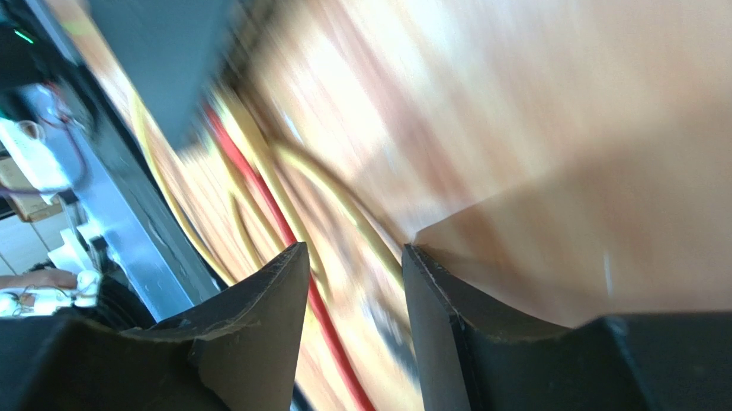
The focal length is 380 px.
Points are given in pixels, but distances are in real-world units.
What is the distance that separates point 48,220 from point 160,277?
394.2 centimetres

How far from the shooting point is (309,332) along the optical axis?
265 millimetres

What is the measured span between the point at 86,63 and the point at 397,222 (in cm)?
35.3

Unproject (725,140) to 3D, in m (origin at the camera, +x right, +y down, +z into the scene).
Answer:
(0.070, -0.013, 0.075)

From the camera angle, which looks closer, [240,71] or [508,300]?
[508,300]

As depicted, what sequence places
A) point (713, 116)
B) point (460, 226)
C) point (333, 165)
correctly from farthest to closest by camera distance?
point (333, 165) > point (460, 226) > point (713, 116)

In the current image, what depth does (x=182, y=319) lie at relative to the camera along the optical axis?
0.252 feet

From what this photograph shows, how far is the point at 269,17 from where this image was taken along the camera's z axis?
0.487 feet

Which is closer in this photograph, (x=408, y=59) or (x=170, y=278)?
(x=408, y=59)

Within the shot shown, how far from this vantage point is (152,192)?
1.223 ft

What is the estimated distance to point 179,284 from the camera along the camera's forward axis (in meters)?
0.459

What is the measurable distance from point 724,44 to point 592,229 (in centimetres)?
4.7

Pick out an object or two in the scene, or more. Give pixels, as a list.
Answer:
- red cable (283, 219)

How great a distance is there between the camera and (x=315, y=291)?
223 mm

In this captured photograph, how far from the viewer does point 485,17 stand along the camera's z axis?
9.5 cm

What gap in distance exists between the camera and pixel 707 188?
0.080m

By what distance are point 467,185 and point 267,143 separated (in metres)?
0.101

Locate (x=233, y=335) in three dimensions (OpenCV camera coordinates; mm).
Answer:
(-23, 23, 66)
